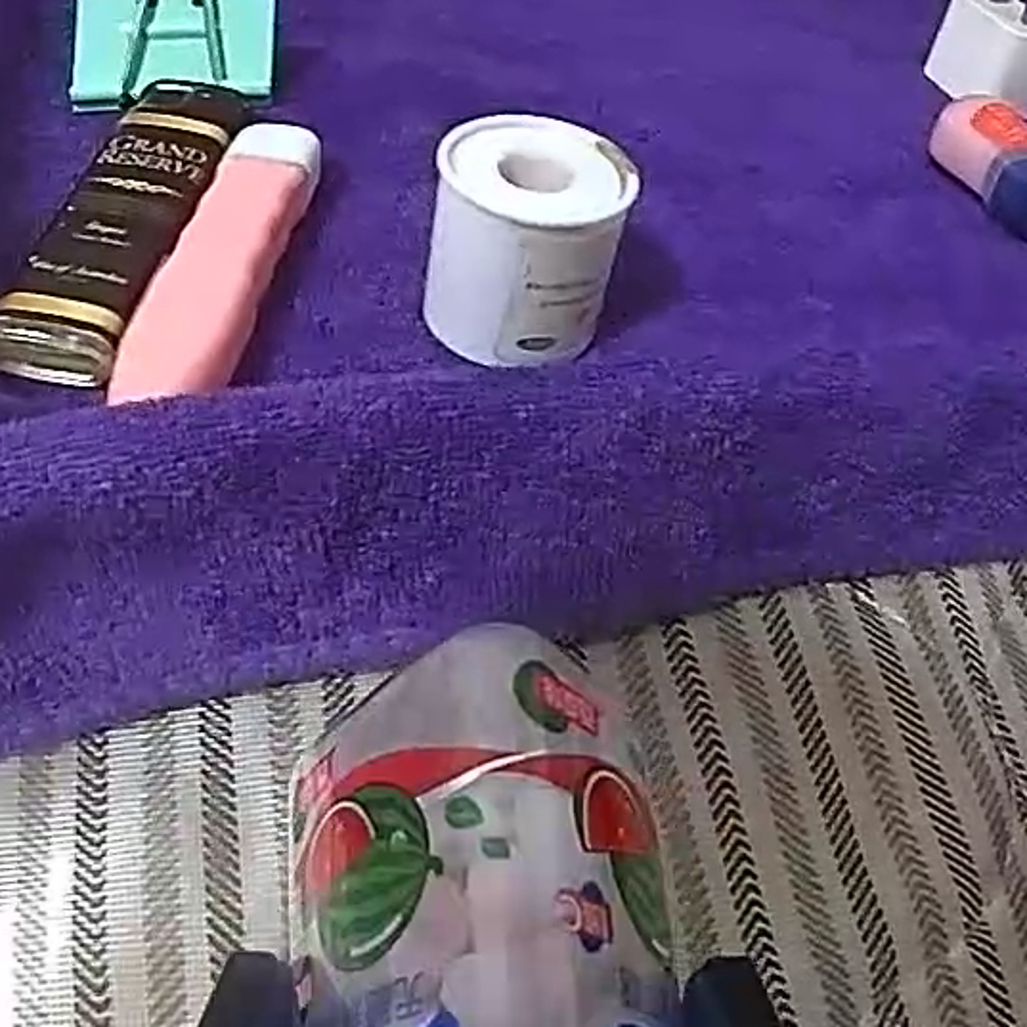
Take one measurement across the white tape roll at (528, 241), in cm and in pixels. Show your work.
Physical span ≈ 2.8 cm
Opposite edges: (430, 234), (617, 250)
Apparent span = √((617 − 430)² + (250 − 234)²) = 188 px
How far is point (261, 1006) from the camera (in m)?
0.10
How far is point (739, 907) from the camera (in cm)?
14.1
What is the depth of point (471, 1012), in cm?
9.1
